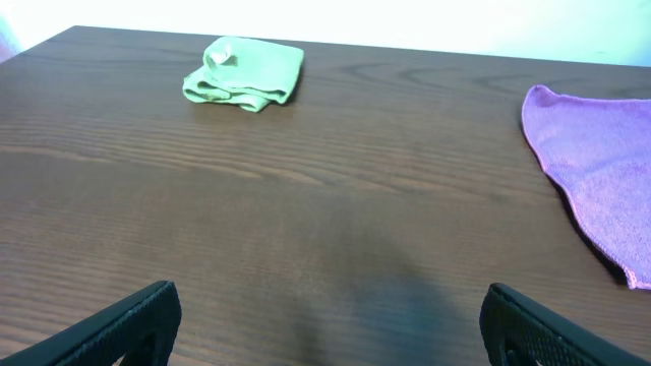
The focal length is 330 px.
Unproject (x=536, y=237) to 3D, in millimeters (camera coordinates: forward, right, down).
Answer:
(285, 182, 47)

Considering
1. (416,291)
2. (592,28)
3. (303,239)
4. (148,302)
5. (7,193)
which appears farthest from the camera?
(592,28)

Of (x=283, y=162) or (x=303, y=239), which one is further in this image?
(x=283, y=162)

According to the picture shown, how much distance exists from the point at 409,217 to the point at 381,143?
108 millimetres

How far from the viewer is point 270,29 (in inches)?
23.24

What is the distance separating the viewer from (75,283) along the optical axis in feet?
0.80

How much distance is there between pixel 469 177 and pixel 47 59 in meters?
0.63

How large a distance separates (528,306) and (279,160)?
0.965ft

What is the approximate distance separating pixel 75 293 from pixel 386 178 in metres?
0.27

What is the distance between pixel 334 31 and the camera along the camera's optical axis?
22.79 inches

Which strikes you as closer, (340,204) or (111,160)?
(340,204)

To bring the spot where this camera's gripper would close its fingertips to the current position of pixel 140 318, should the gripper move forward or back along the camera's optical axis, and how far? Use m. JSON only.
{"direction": "back", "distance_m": 0.018}

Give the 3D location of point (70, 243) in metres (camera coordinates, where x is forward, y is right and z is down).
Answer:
(0.267, -0.210, 0.049)

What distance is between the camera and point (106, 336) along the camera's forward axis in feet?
0.22

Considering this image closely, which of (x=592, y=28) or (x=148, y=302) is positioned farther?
(x=592, y=28)

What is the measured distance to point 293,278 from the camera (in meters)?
0.25

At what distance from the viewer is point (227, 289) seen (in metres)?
0.24

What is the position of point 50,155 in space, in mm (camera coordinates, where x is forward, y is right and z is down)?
(344, -293, -30)

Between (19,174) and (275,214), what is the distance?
10.24 inches

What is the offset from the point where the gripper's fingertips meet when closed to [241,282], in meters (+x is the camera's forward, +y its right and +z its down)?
(0.153, -0.064, 0.040)

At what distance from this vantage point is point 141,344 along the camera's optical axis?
8.0 cm

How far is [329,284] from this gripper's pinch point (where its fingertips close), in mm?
159

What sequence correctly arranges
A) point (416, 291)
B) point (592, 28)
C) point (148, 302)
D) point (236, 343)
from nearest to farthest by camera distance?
point (148, 302) < point (236, 343) < point (416, 291) < point (592, 28)

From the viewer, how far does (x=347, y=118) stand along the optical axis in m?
0.41

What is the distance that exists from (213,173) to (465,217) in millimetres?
246

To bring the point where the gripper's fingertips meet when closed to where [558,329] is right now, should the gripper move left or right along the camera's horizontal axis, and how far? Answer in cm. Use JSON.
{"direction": "right", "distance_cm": 4.8}

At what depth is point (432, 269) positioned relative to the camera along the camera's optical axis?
26.0 cm
